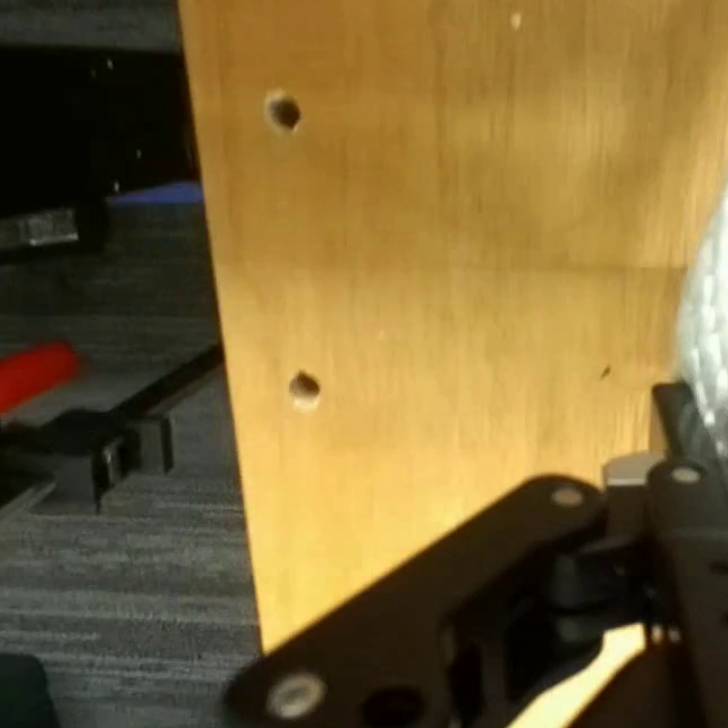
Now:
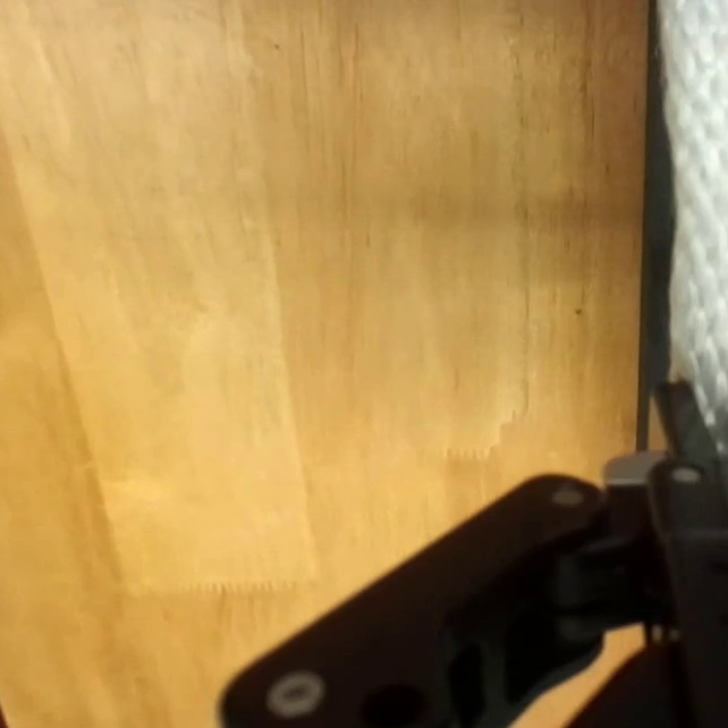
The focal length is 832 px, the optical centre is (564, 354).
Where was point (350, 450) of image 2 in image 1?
out of view
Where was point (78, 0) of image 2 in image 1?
hidden
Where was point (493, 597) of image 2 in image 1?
on the gripper
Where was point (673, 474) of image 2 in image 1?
on the gripper
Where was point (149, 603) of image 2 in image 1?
out of view
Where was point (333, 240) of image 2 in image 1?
out of view
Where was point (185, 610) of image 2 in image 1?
out of view
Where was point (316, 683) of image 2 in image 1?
on the gripper
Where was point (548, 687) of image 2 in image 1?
on the gripper
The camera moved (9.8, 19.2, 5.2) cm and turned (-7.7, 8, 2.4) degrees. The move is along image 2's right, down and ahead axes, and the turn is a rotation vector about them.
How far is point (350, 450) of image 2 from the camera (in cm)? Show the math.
Match in image 1: out of view, so can't triangulate
Depth by eye ~ 31.7 cm
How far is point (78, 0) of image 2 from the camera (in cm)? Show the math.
Match in image 1: hidden, so can't triangulate
Depth by eye ~ 24.5 cm
